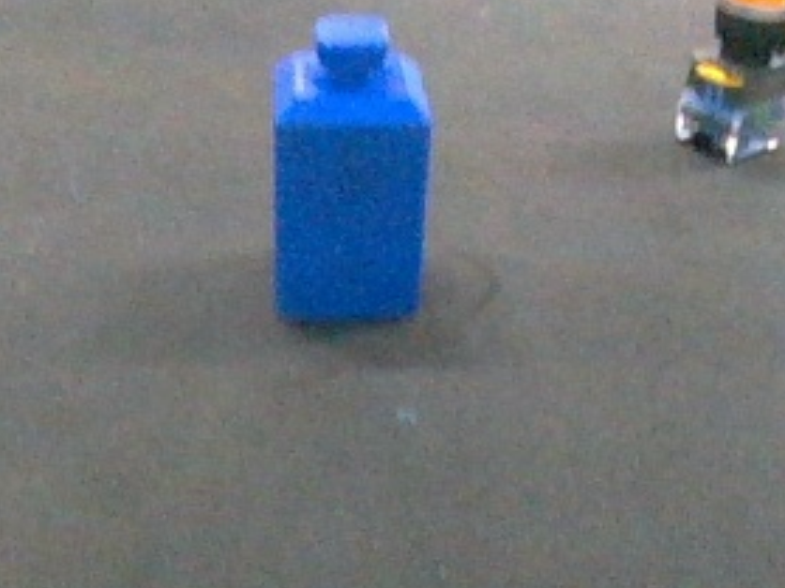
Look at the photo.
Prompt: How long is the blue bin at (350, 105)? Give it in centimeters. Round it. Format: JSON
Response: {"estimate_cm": 9}

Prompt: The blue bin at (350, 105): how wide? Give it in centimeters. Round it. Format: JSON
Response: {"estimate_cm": 5}

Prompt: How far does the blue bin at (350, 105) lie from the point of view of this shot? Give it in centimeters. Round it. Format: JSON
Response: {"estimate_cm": 34}

